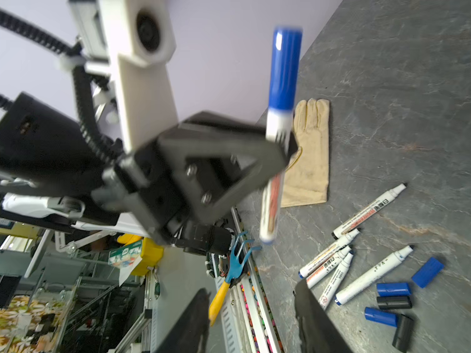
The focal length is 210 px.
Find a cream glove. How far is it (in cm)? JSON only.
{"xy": [307, 174], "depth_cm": 42.5}
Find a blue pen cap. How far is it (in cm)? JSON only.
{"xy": [286, 35], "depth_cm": 9.3}
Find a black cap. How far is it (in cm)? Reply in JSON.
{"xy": [400, 342], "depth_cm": 23.2}
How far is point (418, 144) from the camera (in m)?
0.298
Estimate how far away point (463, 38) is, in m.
0.300
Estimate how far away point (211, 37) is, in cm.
54.7
